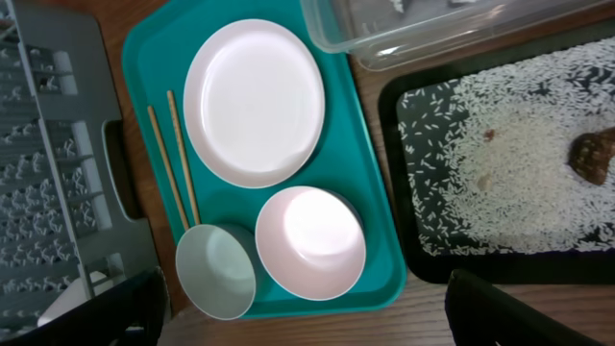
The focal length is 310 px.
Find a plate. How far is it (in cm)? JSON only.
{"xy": [253, 90], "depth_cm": 36.3}
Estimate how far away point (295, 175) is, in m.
0.361
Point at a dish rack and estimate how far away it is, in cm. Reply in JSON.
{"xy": [71, 235], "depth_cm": 39.0}
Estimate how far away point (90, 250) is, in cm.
40.2
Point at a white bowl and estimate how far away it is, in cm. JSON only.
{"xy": [310, 240], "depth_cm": 35.5}
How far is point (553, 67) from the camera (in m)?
0.250
